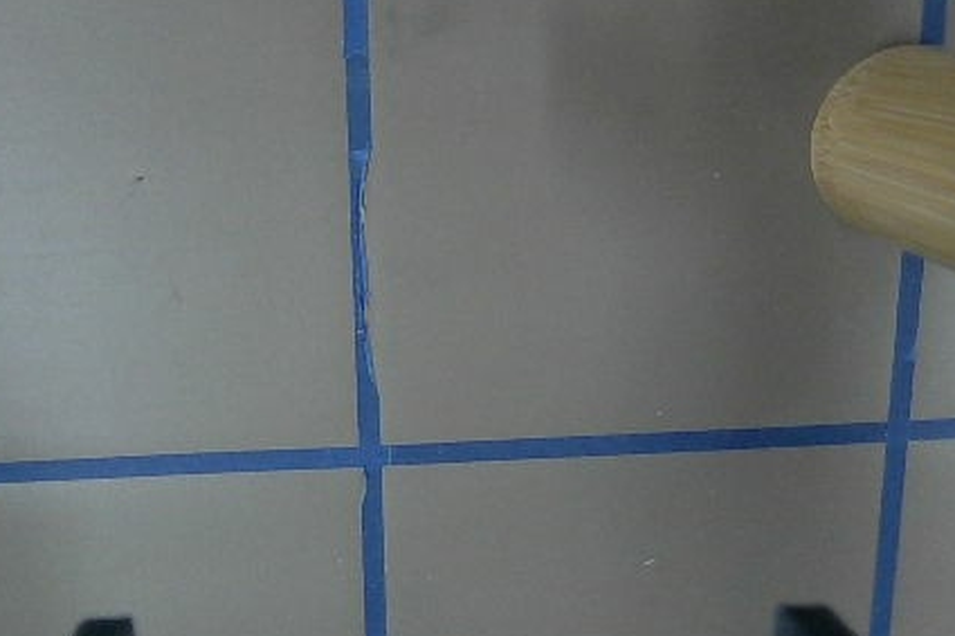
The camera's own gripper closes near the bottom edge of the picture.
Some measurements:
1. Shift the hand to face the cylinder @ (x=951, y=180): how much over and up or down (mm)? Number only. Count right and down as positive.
[177, -62]
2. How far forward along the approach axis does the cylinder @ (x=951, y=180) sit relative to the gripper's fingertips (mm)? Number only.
190
